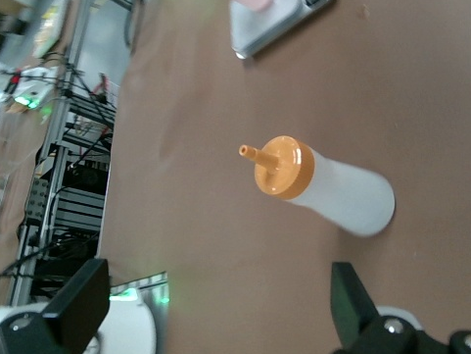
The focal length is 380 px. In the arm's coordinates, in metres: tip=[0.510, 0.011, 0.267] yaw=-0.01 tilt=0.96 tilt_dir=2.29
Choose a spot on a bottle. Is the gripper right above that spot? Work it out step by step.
Bottle: at (351, 195)
Spot straight below the gripper: (447, 310)
Offset right in the image ≈ -0.040 m
Offset up in the image ≈ 0.102 m
Image right, in the arm's axes = (cos(yaw), sin(yaw)) = (cos(-0.01), sin(-0.01)) = (1.000, -0.010)
Image up, in the arm's axes = (-sin(yaw), cos(yaw)) = (0.010, 1.000)
Move = offset right · image right + offset up · image up = -0.040 · (1.000, -0.010) + 0.102 · (0.010, 1.000) = (-0.039, 0.102) m
New position = tip + move = (0.510, 0.011) + (-0.039, 0.102) = (0.471, 0.113) m
Length of the move = √((-0.039)² + 0.102²) = 0.109 m
Lined up (within 0.02 m)? 0.109 ≥ 0.02, so no
